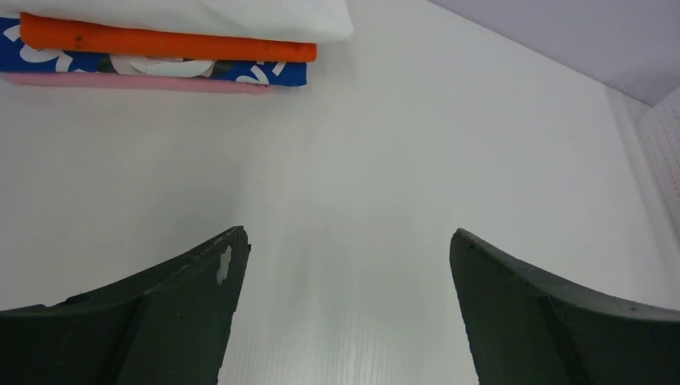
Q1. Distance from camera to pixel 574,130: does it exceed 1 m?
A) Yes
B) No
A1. B

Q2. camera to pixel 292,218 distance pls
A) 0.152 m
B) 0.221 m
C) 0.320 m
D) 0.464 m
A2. C

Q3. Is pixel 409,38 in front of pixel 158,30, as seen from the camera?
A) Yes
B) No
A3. B

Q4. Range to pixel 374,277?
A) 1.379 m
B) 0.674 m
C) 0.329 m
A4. C

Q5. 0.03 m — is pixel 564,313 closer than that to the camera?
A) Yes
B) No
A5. B

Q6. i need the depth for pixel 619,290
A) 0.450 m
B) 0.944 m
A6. A

